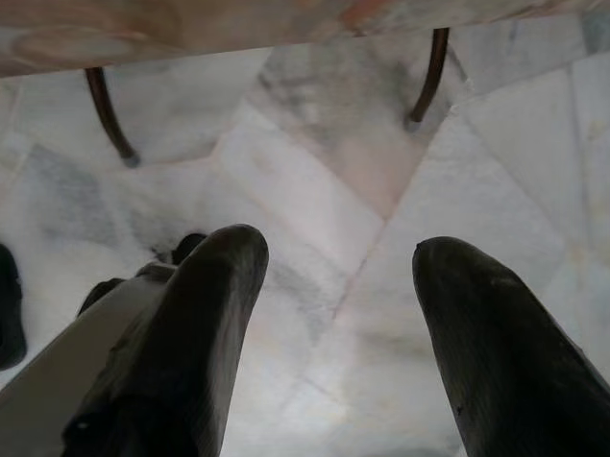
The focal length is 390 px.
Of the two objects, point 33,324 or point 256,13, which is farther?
point 33,324

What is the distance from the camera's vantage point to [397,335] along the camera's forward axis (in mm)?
655

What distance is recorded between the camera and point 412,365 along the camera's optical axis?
661 mm

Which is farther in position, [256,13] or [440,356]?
[256,13]

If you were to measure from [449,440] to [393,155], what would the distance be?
0.515 meters

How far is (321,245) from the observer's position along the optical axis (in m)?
0.633

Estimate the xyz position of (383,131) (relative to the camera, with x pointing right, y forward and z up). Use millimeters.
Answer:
(131, 633, 164)

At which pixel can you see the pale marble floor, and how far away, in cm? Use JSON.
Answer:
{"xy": [315, 190], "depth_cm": 62.7}

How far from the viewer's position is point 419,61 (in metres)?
0.633

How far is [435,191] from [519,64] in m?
0.272

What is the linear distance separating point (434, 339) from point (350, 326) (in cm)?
57.6

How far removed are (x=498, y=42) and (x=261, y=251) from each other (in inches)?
28.54

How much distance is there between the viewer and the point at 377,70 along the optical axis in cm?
62.5

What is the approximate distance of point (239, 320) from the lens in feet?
0.266

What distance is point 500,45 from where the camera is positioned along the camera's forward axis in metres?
0.651

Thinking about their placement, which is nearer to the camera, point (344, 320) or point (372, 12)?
point (372, 12)

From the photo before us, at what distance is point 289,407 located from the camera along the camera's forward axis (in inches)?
25.25

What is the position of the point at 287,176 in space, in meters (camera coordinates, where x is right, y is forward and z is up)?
(-0.029, 0.620, 0.086)
